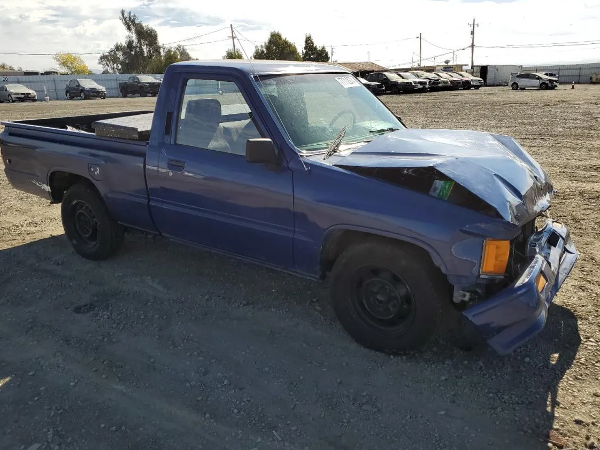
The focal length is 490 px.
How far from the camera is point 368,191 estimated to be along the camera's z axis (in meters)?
3.16

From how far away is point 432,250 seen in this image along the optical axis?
2.97 m

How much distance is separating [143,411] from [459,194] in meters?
2.31

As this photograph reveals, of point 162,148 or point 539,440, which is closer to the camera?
point 539,440

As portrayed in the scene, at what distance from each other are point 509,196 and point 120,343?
2.93m

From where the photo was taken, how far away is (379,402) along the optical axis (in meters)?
3.02

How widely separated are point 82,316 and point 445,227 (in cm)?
302

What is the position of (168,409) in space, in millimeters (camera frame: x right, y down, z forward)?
(-795, 1116, 3015)

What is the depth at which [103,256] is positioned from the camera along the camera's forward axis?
511cm

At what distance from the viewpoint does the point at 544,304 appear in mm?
3014

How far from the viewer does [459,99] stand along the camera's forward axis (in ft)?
90.9

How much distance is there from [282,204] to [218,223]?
691mm

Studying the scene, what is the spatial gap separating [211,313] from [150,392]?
1.01 meters

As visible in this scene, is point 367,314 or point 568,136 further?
point 568,136

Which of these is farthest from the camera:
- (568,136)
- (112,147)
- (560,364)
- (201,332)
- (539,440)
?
(568,136)

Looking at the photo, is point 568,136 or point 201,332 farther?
point 568,136

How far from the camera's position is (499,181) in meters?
3.12

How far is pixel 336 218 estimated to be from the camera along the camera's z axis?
3.30 metres

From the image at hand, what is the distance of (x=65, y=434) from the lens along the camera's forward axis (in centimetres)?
282

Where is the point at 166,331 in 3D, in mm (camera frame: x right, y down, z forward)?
(-1043, 826, 3870)

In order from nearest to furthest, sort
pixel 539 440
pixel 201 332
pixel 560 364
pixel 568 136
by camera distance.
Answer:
pixel 539 440 < pixel 560 364 < pixel 201 332 < pixel 568 136

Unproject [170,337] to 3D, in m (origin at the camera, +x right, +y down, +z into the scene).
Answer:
(-0.98, 0.86, 3.78)

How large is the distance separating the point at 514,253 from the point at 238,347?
204 cm
